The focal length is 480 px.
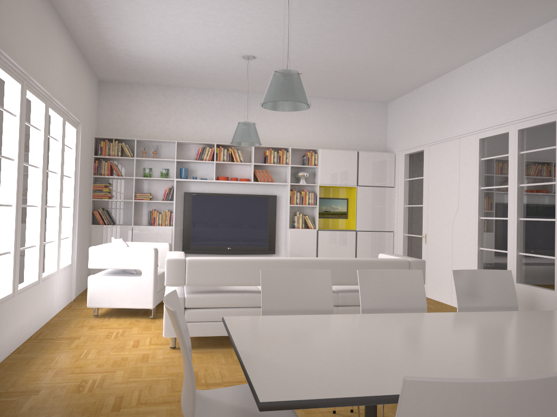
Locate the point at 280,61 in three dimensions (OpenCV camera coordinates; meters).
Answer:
(0.03, -1.99, 6.99)

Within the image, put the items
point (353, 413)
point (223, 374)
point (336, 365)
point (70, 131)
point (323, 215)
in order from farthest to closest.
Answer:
1. point (323, 215)
2. point (70, 131)
3. point (223, 374)
4. point (353, 413)
5. point (336, 365)

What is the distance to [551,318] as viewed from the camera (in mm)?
2811

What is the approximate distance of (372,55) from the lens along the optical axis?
6.65m

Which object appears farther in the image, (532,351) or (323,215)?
(323,215)

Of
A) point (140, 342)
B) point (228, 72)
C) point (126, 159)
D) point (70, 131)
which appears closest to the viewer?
point (140, 342)

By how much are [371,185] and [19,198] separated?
6144 millimetres

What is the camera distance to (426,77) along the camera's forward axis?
7.65m

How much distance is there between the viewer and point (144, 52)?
6.79m

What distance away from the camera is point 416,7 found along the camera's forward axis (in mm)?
5090

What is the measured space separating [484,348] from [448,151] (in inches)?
220

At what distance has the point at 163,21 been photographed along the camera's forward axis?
5.64 meters

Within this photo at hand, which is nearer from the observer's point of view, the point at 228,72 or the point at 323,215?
the point at 228,72

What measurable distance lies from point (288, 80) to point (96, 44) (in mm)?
3584

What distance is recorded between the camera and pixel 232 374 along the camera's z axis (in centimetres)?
384

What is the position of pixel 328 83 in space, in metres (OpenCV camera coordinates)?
(0.84, -1.94, 8.11)

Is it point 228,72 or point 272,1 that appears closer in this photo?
point 272,1

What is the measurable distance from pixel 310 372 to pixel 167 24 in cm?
502

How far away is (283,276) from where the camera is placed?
3.15 metres

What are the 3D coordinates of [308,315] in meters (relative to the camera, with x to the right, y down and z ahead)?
(0.17, 0.66, 2.71)

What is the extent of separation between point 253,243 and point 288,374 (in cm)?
698

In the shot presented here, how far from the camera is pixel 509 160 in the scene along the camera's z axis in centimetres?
592

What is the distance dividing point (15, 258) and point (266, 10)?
353 centimetres
